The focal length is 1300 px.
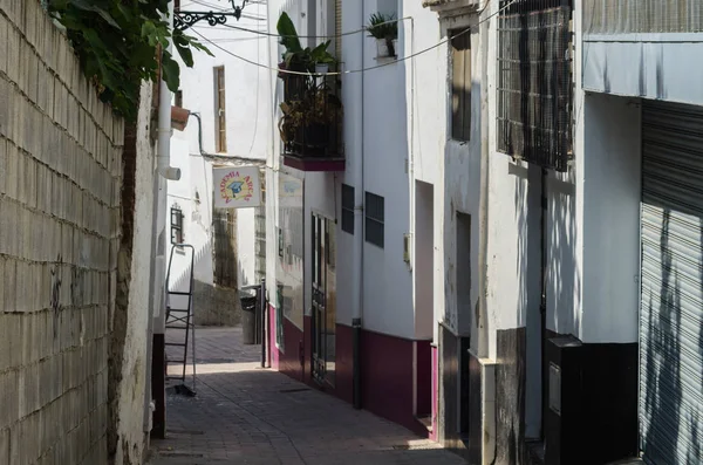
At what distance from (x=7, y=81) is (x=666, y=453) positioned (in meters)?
5.12

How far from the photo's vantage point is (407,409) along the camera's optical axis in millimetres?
16219

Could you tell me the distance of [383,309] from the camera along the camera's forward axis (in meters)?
17.5

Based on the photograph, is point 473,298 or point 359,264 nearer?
point 473,298

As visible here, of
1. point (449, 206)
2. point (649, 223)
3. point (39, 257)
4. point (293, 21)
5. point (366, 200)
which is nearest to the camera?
point (39, 257)

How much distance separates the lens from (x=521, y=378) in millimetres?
10945

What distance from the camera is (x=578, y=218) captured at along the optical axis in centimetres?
885

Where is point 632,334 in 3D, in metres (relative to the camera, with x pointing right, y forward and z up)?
(1.87, 8.70, -0.68)

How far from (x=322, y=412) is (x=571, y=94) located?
32.8 feet

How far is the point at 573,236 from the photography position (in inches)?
356

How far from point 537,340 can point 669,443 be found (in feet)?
9.47

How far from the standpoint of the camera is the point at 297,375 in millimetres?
22734

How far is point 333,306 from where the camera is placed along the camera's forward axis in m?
19.8

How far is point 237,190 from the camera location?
24.2 meters

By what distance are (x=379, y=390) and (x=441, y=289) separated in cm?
331

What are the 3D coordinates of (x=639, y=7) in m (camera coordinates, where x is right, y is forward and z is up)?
(1.68, 7.59, 1.31)

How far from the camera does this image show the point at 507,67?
10859 mm

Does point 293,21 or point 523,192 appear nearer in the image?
point 523,192

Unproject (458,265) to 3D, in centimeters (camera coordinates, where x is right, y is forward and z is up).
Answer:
(112, 1366, -34)

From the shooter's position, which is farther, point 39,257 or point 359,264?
point 359,264

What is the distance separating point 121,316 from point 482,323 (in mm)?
3963

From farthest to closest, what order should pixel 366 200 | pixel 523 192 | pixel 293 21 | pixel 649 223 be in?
pixel 293 21
pixel 366 200
pixel 523 192
pixel 649 223

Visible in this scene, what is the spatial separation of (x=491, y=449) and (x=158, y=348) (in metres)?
4.69
